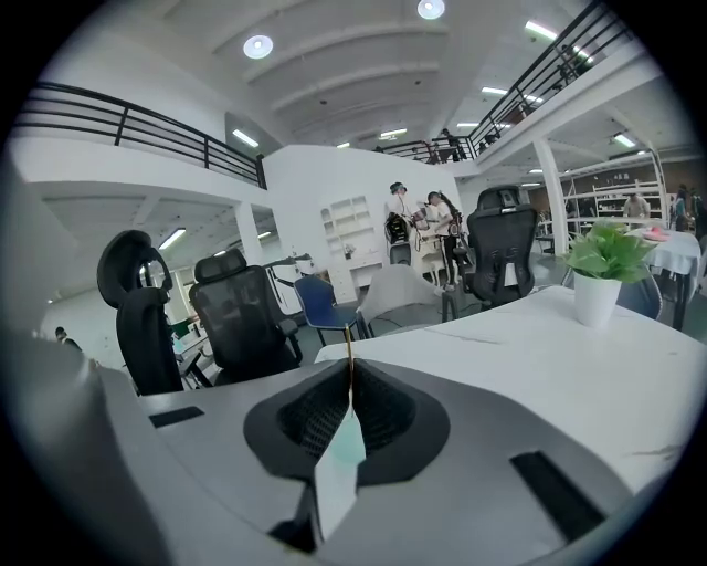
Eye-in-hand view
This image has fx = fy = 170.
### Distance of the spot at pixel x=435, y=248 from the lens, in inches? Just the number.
121.5

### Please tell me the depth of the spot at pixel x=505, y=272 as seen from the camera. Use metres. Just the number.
1.062

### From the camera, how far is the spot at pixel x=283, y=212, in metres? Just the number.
3.681

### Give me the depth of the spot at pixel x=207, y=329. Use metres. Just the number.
0.959

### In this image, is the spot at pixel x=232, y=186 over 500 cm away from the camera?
No.

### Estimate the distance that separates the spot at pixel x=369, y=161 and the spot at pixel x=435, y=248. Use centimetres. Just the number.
261.0

